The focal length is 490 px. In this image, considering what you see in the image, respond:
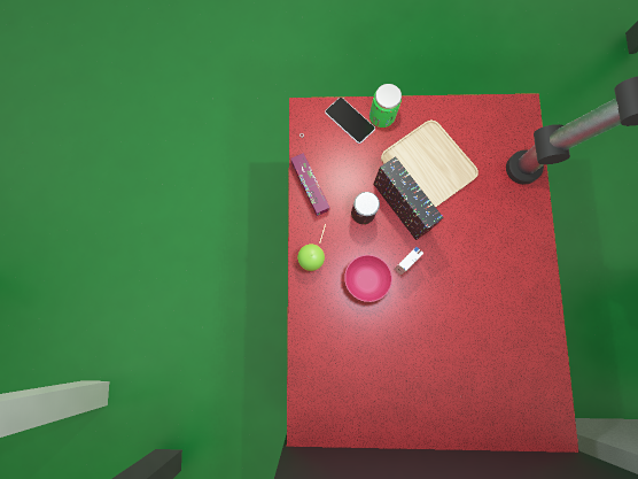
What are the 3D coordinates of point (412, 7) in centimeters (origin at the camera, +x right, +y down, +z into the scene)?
(46.8, -116.5, 248.6)

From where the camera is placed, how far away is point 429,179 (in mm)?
1552

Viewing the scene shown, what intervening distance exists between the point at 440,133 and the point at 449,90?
0.925 metres

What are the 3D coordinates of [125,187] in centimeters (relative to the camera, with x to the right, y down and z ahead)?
(-92.2, -24.5, 226.7)

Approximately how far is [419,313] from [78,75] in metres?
2.056

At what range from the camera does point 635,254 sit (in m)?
2.238

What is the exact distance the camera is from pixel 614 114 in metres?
1.174

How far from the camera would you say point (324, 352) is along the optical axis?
1.439 m

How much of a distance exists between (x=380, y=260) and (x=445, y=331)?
281 mm

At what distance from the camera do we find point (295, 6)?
2481mm

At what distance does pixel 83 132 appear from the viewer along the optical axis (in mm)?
2322

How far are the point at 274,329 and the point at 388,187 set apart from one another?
38.28 inches

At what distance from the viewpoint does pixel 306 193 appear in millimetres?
1511

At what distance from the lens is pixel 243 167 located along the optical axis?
2.297m

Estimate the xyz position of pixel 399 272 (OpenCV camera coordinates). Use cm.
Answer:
(23.9, 10.0, 147.2)

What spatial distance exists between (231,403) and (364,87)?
1.590m

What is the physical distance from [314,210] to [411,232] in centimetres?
30.0

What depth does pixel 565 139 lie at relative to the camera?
1305mm
